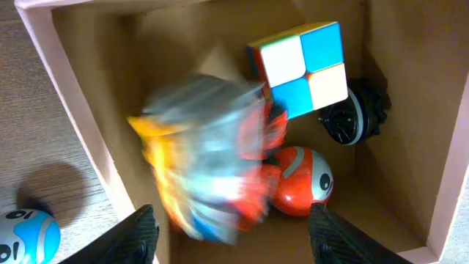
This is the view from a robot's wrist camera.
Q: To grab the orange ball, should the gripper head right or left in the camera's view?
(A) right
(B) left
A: A
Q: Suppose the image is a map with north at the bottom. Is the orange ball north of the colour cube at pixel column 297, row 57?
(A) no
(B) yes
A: B
